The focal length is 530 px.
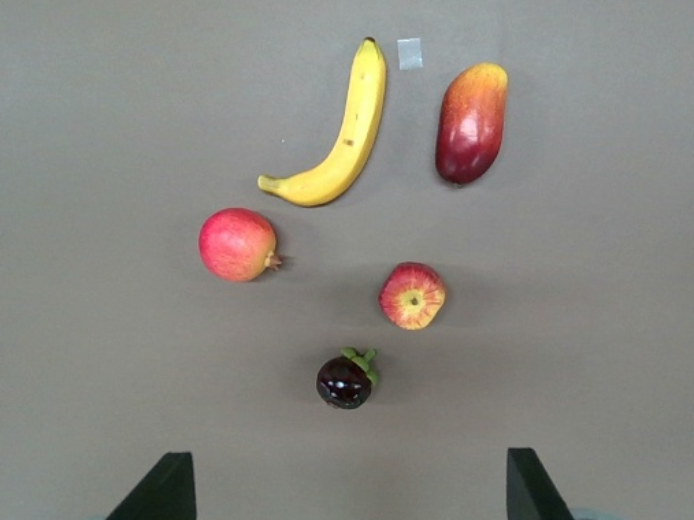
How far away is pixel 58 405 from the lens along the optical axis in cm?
67.9

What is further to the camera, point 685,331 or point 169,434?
point 169,434

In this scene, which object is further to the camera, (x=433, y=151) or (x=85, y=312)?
(x=85, y=312)

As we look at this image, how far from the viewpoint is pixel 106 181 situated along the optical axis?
61.5 cm

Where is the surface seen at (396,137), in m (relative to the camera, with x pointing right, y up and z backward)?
(0.053, 0.131, -0.564)

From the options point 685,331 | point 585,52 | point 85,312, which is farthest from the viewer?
point 85,312

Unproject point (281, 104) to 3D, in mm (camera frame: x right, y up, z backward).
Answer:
(-69, 166, -574)

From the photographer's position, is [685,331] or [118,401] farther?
[118,401]

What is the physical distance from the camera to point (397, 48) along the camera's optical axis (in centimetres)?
54.7

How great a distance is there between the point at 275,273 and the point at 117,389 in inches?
9.87

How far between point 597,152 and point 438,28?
0.211 metres

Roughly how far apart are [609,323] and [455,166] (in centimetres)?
25.5

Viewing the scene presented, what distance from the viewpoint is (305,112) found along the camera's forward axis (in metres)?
0.572

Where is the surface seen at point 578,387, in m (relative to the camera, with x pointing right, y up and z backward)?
(0.266, -0.148, -0.590)

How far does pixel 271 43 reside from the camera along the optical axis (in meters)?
0.562

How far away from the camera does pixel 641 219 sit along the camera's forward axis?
546 mm

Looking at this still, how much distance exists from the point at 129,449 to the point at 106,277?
0.724ft

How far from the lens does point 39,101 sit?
1.989ft

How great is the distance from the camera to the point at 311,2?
0.549 metres

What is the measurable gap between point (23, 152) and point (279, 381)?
38.7 centimetres

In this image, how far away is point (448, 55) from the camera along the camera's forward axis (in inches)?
21.32

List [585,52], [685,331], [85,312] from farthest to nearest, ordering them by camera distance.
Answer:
[85,312], [685,331], [585,52]

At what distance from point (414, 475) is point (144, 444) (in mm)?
336
